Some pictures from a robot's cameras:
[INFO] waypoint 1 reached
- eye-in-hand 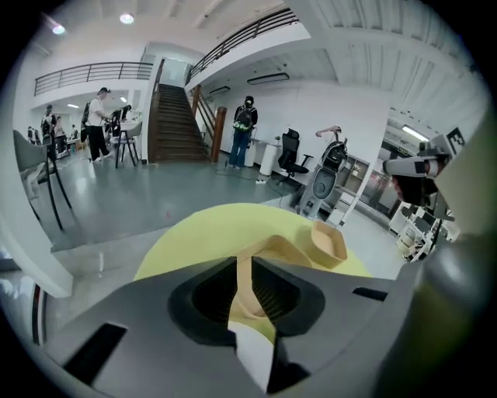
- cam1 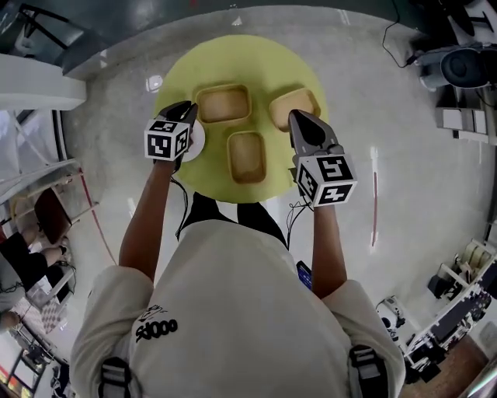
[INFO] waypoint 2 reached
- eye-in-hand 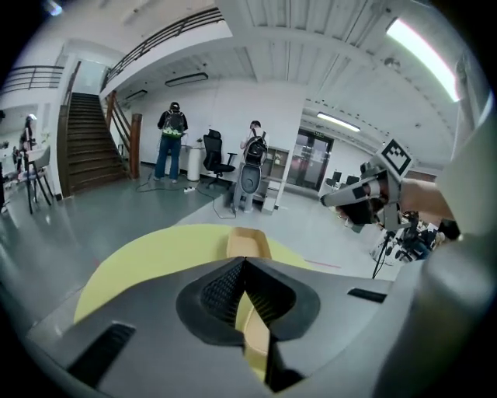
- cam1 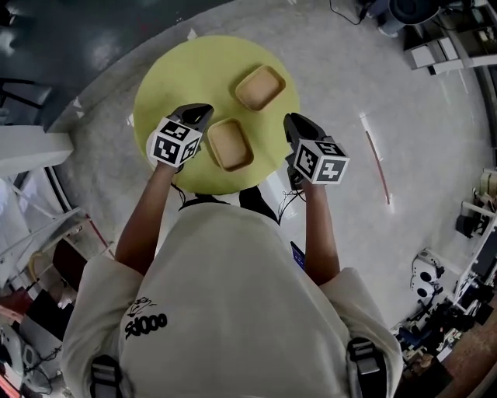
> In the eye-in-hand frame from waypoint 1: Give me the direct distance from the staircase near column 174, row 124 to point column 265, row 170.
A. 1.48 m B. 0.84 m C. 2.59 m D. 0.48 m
C.
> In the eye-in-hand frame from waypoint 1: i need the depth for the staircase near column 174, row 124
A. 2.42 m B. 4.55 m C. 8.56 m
A.
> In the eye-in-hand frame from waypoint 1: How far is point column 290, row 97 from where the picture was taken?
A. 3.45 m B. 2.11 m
B.
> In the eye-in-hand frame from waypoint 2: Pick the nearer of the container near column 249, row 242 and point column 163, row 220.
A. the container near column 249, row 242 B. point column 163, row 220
A.
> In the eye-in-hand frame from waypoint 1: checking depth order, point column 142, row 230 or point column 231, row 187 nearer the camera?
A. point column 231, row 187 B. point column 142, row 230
B.
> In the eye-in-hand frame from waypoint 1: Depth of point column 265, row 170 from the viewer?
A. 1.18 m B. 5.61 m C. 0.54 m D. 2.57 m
D.
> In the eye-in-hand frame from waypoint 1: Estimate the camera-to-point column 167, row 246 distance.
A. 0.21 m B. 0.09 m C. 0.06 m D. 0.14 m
A.
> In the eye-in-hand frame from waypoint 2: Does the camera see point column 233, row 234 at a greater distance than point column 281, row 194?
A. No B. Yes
A.
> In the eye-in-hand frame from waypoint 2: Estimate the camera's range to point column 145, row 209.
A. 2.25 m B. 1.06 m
B.
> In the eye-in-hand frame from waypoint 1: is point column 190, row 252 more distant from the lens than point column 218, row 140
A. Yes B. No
B.
